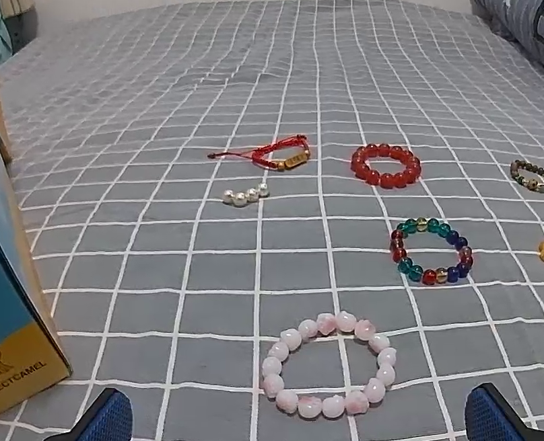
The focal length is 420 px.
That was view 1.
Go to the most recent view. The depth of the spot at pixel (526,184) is 37 centimetres.
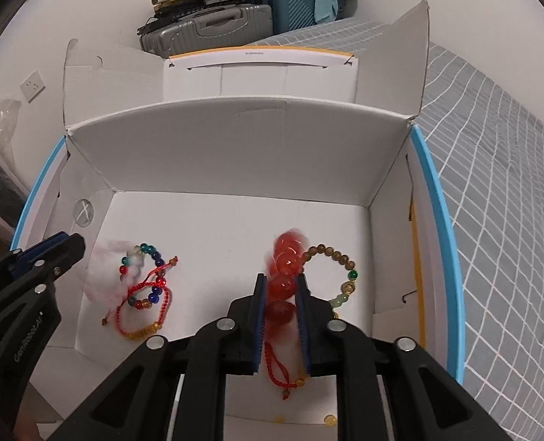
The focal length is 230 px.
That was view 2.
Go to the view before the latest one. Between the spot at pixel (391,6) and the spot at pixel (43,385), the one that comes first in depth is the spot at pixel (43,385).
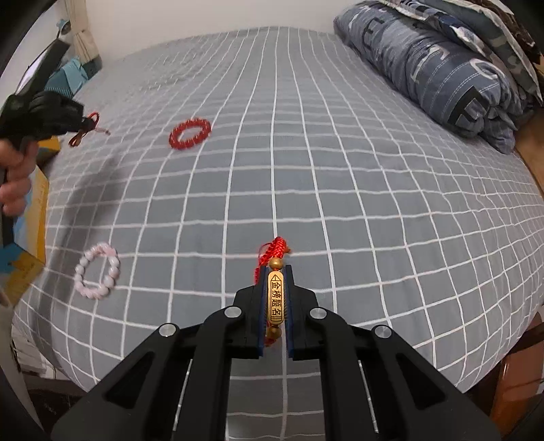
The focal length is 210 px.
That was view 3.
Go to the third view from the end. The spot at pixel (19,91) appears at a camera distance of 79 centimetres.
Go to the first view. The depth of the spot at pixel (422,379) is 20 centimetres.
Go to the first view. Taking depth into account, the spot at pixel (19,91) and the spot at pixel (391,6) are 98 centimetres apart.
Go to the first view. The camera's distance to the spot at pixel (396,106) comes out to 57 centimetres.
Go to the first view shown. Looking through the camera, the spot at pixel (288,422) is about 19 centimetres away.
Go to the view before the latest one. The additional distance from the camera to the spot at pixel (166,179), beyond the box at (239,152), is 4 centimetres.
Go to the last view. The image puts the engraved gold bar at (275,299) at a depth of 10 centimetres.
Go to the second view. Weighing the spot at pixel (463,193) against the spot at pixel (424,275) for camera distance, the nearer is the spot at pixel (424,275).
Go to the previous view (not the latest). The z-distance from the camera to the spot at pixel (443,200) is 10 centimetres.
